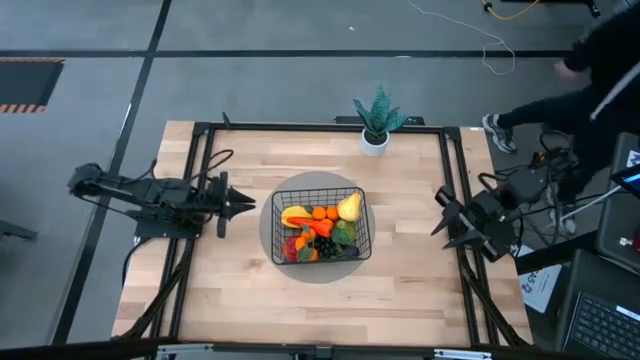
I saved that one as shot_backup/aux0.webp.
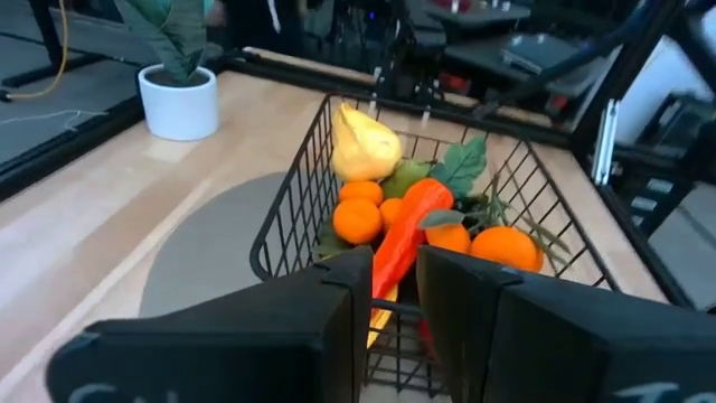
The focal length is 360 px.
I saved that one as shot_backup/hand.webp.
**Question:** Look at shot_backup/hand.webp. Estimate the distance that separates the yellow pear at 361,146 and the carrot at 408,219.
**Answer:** 102 mm.

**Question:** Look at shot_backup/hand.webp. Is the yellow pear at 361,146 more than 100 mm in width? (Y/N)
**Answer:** N.

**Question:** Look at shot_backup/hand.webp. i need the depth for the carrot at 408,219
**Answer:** 295 mm.

